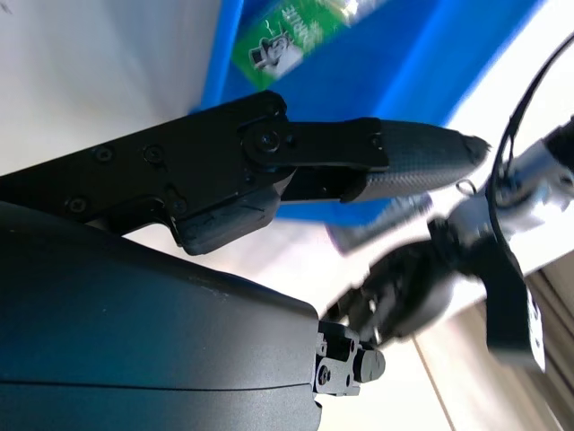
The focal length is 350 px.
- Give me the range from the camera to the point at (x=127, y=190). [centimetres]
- Approx. 7.4 centimetres.
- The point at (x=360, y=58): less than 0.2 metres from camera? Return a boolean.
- False
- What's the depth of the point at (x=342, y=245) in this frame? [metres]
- Approx. 0.378 metres.
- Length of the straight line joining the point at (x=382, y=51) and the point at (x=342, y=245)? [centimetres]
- Approx. 19.1 centimetres.
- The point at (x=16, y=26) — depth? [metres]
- Approx. 0.211 metres.
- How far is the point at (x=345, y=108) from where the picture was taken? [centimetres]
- Approx. 31.8 centimetres.
